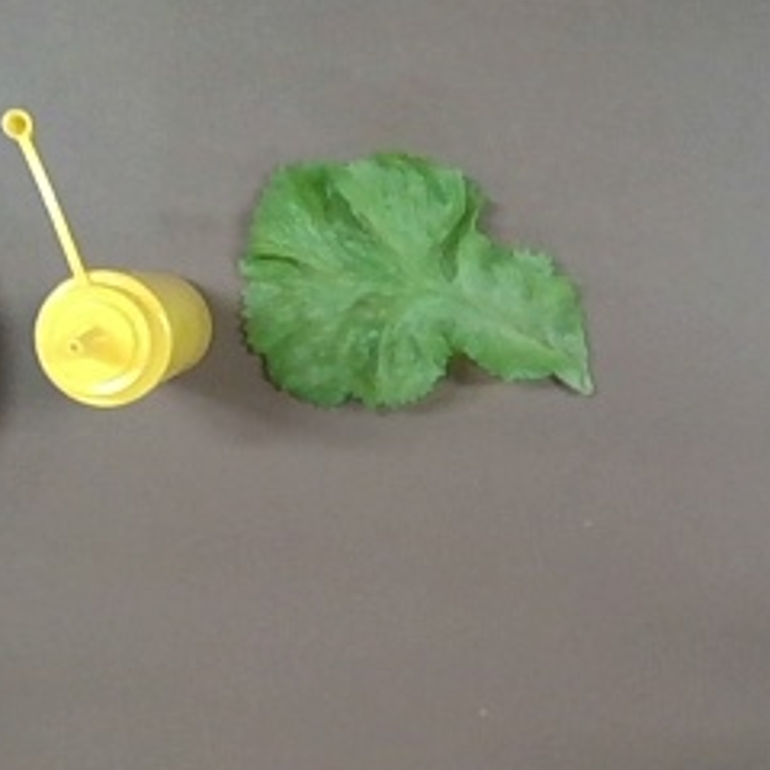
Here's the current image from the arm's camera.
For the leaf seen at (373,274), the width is 14.2 cm.
